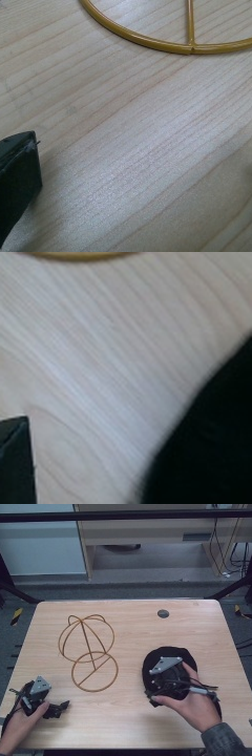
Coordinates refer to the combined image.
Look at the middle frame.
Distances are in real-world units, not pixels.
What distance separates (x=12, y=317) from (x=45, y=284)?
2.6 cm

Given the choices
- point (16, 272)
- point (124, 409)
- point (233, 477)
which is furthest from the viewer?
point (16, 272)

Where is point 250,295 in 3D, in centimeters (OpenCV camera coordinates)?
(7.1, -4.6, 23.8)

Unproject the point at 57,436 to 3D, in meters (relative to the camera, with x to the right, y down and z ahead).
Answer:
(-0.031, 0.028, 0.201)

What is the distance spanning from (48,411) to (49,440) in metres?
0.014

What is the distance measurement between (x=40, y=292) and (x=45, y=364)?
0.042 metres

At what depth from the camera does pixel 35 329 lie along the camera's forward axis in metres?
0.224

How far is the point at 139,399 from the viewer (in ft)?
0.690

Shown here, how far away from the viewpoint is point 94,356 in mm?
219

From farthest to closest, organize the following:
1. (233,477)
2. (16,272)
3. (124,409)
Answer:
(16,272)
(124,409)
(233,477)

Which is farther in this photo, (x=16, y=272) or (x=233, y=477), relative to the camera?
(x=16, y=272)

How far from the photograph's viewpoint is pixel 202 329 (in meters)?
0.228

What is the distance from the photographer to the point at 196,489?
0.607ft

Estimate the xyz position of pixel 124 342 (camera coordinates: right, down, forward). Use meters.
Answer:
(0.000, -0.018, 0.223)

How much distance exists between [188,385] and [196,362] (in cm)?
1.4

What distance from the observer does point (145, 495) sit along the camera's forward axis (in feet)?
0.624

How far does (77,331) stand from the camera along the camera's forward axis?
0.224 meters

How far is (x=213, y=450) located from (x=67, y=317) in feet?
0.335

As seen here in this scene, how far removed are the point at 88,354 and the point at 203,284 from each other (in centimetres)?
7.8

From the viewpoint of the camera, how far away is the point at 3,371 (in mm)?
213

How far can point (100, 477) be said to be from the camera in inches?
7.63
